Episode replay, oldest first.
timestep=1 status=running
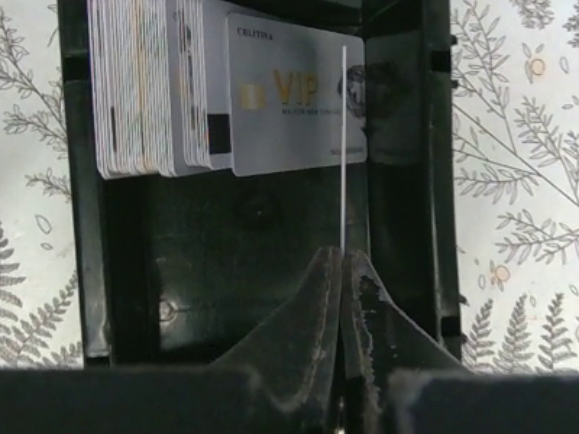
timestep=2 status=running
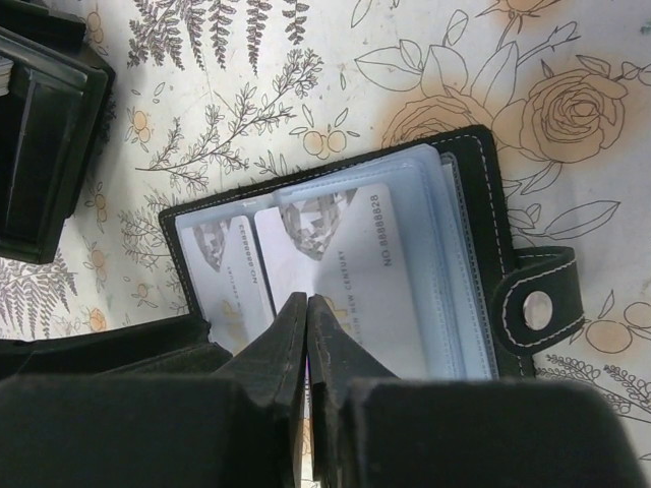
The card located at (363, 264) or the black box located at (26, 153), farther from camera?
The black box.
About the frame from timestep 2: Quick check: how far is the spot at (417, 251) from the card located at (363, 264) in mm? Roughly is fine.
20 mm.
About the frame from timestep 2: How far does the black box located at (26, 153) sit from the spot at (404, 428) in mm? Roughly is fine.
230 mm.
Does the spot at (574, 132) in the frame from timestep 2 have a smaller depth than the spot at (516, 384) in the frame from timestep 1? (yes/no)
No.
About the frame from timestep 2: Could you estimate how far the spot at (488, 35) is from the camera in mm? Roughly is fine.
136 mm.
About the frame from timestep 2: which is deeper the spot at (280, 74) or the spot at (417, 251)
The spot at (280, 74).
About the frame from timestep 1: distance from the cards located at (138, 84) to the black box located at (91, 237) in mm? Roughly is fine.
48 mm.
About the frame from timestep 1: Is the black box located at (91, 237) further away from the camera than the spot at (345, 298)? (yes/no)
Yes.
